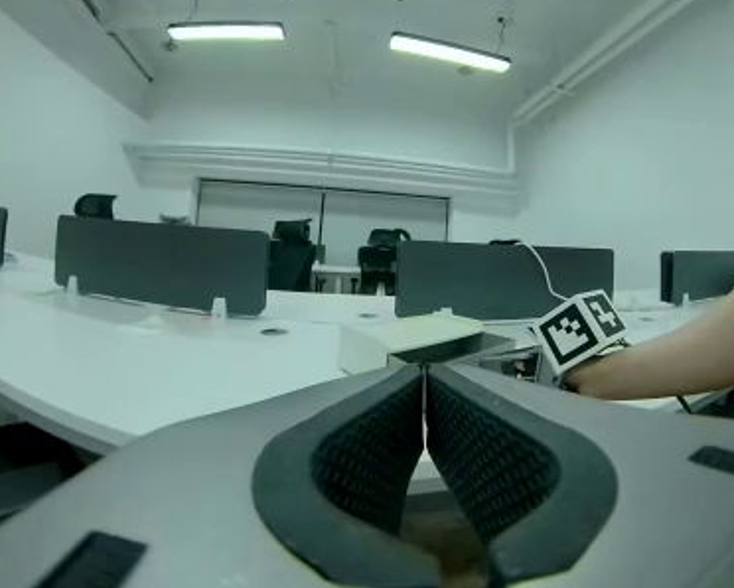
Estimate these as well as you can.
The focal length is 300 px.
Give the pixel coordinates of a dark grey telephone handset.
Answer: I can't spot any dark grey telephone handset.
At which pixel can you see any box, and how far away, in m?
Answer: x=419, y=340, 0.47m
